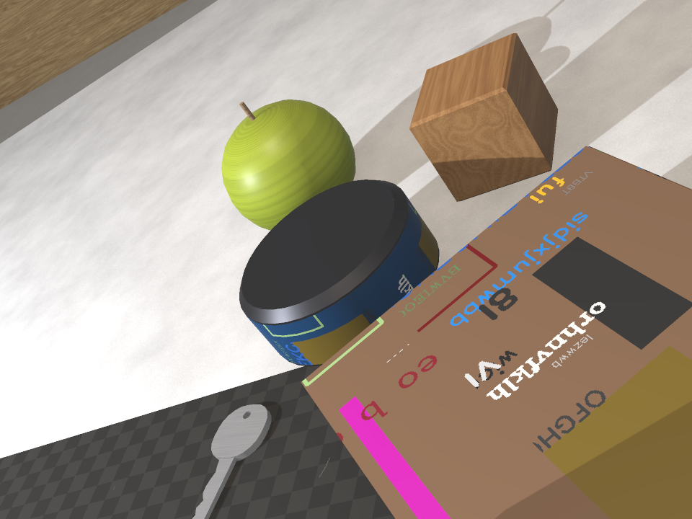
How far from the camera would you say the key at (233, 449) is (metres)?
It's roughly 0.39 meters from the lens.
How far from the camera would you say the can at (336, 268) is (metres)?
It's roughly 0.38 meters from the lens.
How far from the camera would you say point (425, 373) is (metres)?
It's roughly 0.31 meters from the lens.
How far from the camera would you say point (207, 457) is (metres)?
It's roughly 0.40 meters from the lens.
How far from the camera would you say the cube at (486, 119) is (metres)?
It's roughly 0.40 meters from the lens.
